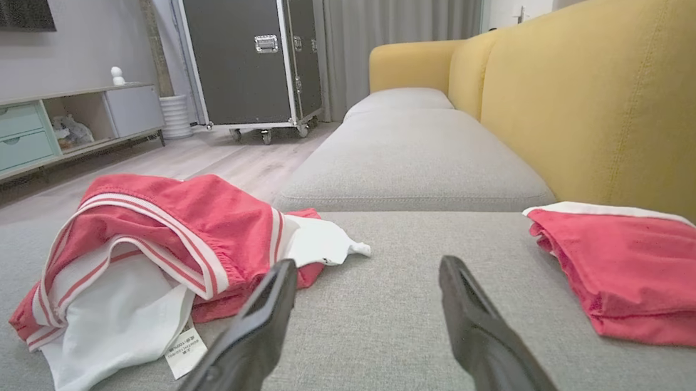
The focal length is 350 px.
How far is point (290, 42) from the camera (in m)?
2.455
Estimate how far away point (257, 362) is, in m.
0.076
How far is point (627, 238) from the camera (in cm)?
28.6
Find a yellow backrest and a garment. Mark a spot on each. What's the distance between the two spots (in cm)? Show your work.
Yellow backrest: at (652, 85), depth ≈ 48.9 cm
Garment: at (164, 241), depth ≈ 26.0 cm
Offset in the image plane ≈ 60.6 cm
Depth offset = 48.9 - 26.0 = 22.9 cm
Distance = √(offset in the image plane² + depth offset²) = √(60.6² + 22.9²) = 64.8 cm
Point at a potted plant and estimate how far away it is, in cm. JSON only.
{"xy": [174, 118], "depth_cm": 307.5}
